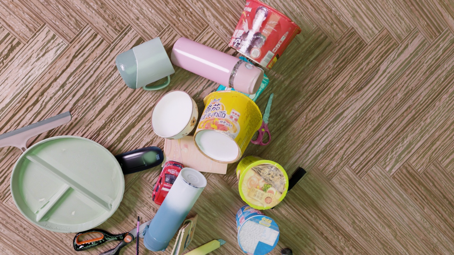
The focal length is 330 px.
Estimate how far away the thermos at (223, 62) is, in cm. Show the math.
Edges: (172, 48), (261, 83)
Physical size parallel to the image plane ≈ 20.6 cm
Size in pixels = √((261 - 172)² + (83 - 48)²) = 96 px
Depth = focal length · physical size / size in pixels = 330 · 20.6 / 96 = 70.8 cm
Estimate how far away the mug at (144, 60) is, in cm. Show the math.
Edges: (123, 79), (169, 58)
Physical size parallel to the image plane ≈ 11.2 cm
Size in pixels = √((169 - 123)² + (79 - 58)²) = 51 px
Depth = focal length · physical size / size in pixels = 330 · 11.2 / 51 = 72.5 cm
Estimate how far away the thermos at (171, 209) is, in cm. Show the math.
Edges: (197, 170), (151, 250)
Physical size parallel to the image plane ≈ 20.9 cm
Size in pixels = √((197 - 151)² + (250 - 170)²) = 92 px
Depth = focal length · physical size / size in pixels = 330 · 20.9 / 92 = 75.0 cm
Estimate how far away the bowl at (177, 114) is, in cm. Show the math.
Edges: (174, 90), (174, 139)
Physical size parallel to the image plane ≈ 11.1 cm
Size in pixels = 139 - 90 = 49 px
Depth = focal length · physical size / size in pixels = 330 · 11.1 / 49 = 74.8 cm
